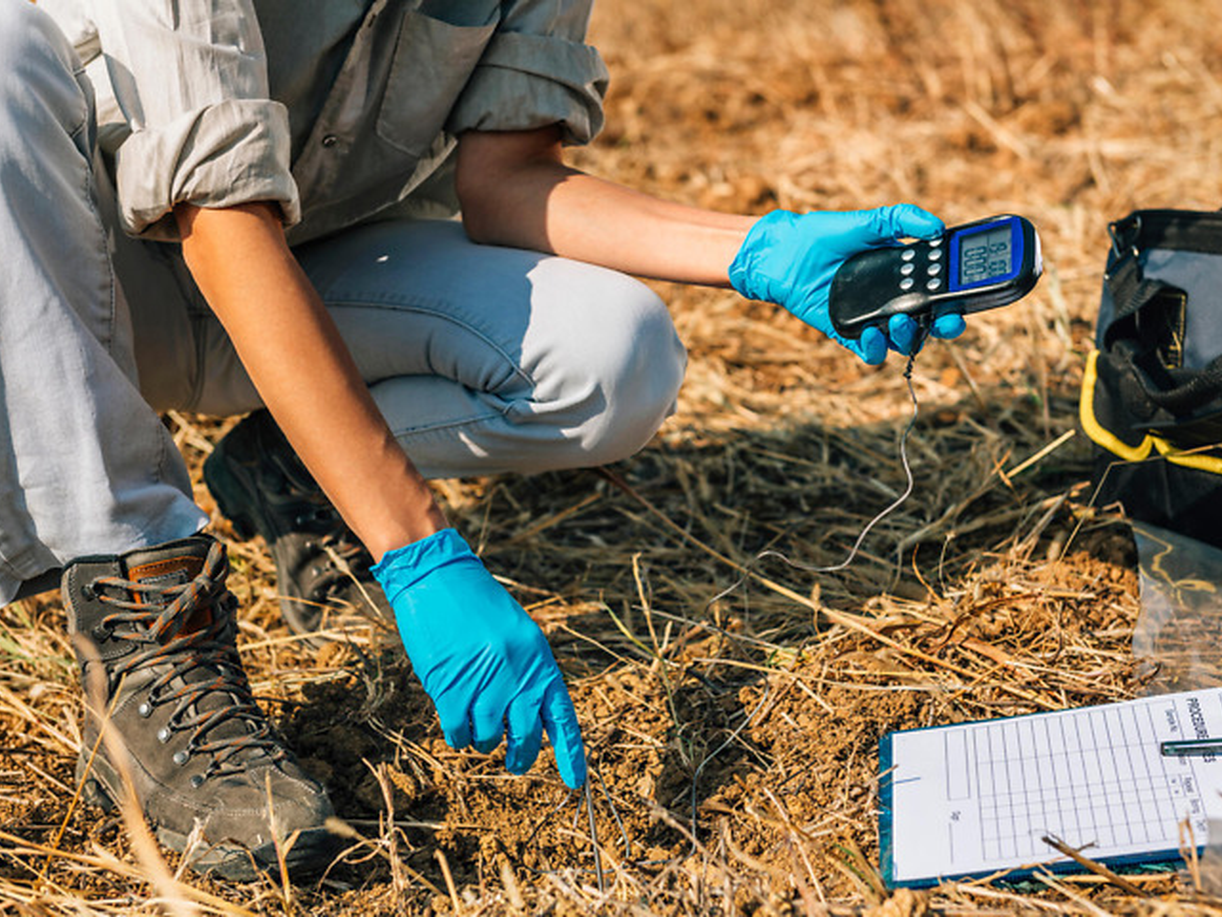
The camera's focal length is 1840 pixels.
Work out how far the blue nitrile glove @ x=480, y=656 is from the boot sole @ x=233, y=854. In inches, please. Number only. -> 7.9
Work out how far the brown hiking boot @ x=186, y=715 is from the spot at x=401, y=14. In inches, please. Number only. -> 20.1
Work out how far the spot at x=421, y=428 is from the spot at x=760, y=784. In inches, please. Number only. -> 15.1
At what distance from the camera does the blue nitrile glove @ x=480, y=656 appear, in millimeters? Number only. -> 1109
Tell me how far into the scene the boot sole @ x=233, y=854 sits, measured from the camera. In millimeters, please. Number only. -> 1134
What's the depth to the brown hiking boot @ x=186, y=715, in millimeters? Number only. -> 1183
